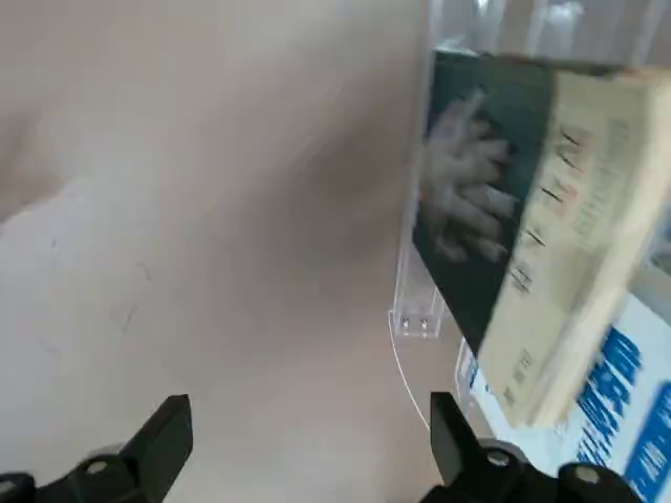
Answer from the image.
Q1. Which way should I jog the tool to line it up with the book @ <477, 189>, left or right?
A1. right

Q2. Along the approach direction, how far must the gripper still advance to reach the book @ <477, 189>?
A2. 4.1 inches

